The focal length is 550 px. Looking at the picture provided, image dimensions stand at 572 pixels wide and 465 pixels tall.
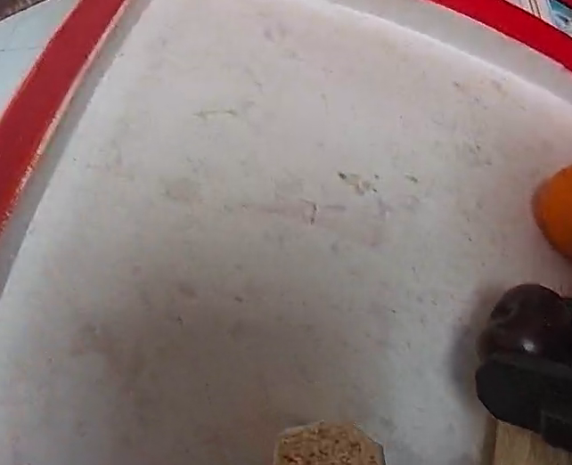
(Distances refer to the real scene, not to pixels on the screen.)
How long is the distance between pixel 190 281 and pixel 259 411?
0.125 ft

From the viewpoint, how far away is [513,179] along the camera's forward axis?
186 mm

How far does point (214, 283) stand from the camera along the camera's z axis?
143 millimetres

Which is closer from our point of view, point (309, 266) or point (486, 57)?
point (309, 266)

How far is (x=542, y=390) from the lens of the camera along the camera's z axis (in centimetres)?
10.8

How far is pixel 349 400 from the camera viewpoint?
0.442ft

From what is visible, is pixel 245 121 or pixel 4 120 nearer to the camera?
pixel 4 120

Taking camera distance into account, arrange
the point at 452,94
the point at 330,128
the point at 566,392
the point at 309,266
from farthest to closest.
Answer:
the point at 452,94, the point at 330,128, the point at 309,266, the point at 566,392

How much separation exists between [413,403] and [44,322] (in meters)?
0.099

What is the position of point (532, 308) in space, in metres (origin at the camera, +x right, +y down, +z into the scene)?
(0.064, 0.018, 0.131)

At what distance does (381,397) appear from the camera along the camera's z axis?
5.39 inches

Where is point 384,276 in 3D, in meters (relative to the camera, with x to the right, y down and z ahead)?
(0.028, 0.012, 0.154)

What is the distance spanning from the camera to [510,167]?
188 millimetres

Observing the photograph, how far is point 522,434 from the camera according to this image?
121 millimetres

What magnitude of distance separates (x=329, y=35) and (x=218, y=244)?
0.324ft

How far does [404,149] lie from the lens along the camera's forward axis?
7.05 inches

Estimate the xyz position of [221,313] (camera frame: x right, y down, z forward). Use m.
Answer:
(-0.017, 0.020, 0.139)

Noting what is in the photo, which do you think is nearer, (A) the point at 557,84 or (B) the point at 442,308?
(B) the point at 442,308

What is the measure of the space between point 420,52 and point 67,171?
138mm

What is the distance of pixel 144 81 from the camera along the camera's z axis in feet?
0.557

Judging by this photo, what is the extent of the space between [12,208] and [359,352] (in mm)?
100

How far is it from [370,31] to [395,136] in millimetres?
53

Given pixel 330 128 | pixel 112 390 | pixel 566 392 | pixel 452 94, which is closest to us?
pixel 566 392
